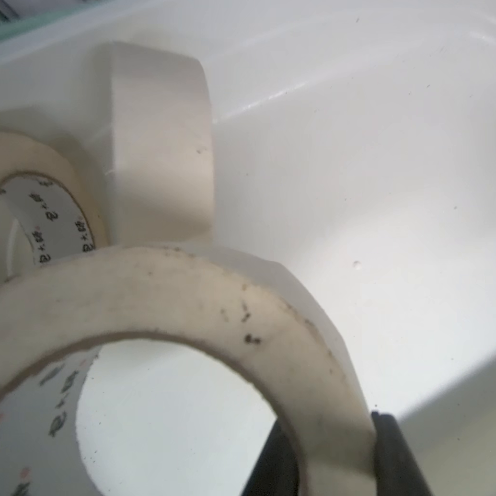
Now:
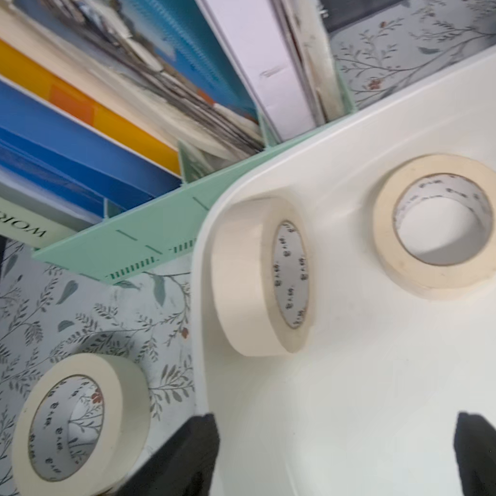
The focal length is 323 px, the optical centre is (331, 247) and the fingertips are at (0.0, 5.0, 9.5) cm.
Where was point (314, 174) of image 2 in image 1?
[71, 94]
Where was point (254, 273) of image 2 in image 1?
out of view
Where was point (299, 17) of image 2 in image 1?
out of view
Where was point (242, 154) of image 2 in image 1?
out of view
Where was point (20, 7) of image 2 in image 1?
out of view
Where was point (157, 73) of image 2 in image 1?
out of view
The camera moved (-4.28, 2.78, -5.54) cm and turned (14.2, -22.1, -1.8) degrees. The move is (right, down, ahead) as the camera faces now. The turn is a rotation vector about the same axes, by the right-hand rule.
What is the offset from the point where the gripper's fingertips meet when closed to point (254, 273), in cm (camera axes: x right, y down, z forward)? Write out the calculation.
In image 1: out of view, so can't triangulate
Estimated depth: about 21.0 cm
Right of the camera: about -5.0 cm
Down from the camera: about 1.5 cm
From the fingertips = (right, down, depth) - fingertips = (-5.0, 1.5, 21.0) - (0.0, 5.0, 9.5) = (-5.0, -3.5, 11.5) cm
Would the fingertips close on that exact spot? no
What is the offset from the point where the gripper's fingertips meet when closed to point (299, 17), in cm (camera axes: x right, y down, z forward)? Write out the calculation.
In image 1: out of view, so can't triangulate
Estimated depth: about 23.4 cm
Right of the camera: about -2.3 cm
Down from the camera: about -15.7 cm
From the fingertips = (right, down, depth) - fingertips = (-2.3, -15.7, 23.4) - (0.0, 5.0, 9.5) = (-2.3, -20.7, 13.9) cm
Would the fingertips close on that exact spot? no
